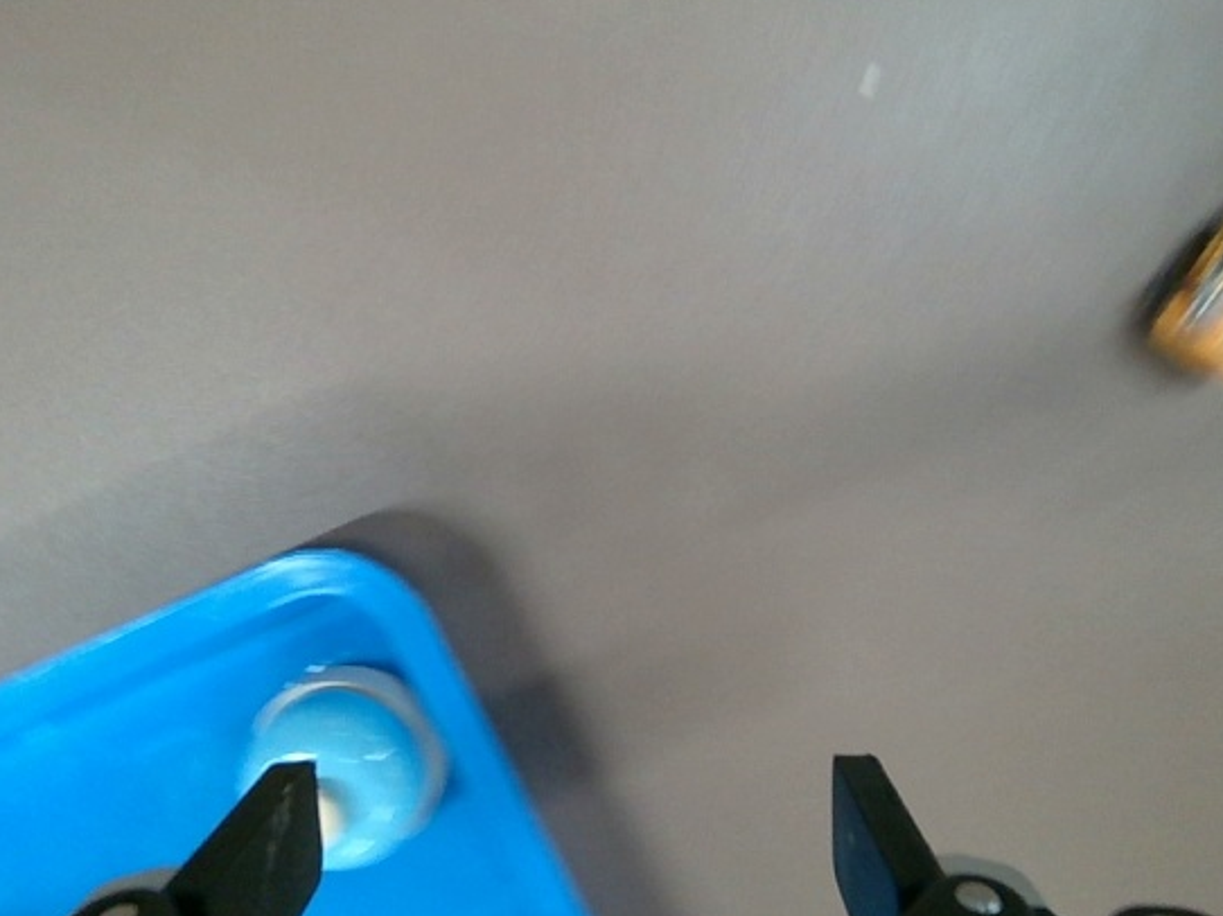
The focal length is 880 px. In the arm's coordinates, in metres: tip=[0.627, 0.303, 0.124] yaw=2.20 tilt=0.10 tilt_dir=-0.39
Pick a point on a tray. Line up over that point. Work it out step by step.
Tray: at (109, 750)
Spot straight below the gripper: (627, 575)
Gap right in the picture ≈ -0.184 m
Gap up in the picture ≈ -0.064 m
Picture right, in the arm's axes = (cos(yaw), sin(yaw)) = (cos(2.20), sin(2.20)) = (-0.589, 0.808)
Picture up, in the arm's axes = (-sin(yaw), cos(yaw)) = (-0.808, -0.589)
Move = gap right * picture right + gap up * picture up = -0.184 * (-0.589, 0.808) + (-0.064) * (-0.808, -0.589) = (0.160, -0.111) m
Target = tip + move = (0.627, 0.303) + (0.160, -0.111) = (0.787, 0.192) m
Distance to move = sqrt(0.160^2 + (-0.111)^2) = 0.195 m
Lined up before moving (within 0.02 m)? 0.195 >= 0.02, so no
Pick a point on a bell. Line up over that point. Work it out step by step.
Bell: at (346, 759)
Spot straight below the gripper: (627, 575)
Gap right in the picture ≈ -0.085 m
Gap up in the picture ≈ -0.048 m
Picture right, in the arm's axes = (cos(yaw), sin(yaw)) = (cos(2.20), sin(2.20)) = (-0.589, 0.808)
Picture up, in the arm's axes = (-sin(yaw), cos(yaw)) = (-0.808, -0.589)
Move = gap right * picture right + gap up * picture up = -0.085 * (-0.589, 0.808) + (-0.048) * (-0.808, -0.589) = (0.089, -0.040) m
Target = tip + move = (0.627, 0.303) + (0.089, -0.040) = (0.716, 0.263) m
Distance to move = sqrt(0.089^2 + (-0.040)^2) = 0.098 m
Lined up before moving (within 0.02 m)? 0.098 >= 0.02, so no
